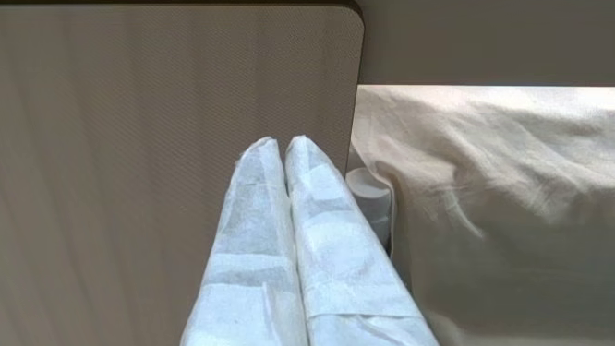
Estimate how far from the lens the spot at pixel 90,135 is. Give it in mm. 457
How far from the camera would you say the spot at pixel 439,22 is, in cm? 42.7
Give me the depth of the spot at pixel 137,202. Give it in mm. 507
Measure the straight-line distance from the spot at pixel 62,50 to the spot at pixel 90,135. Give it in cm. 7.6
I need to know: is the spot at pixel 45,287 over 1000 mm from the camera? No
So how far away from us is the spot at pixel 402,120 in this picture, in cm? 74.3
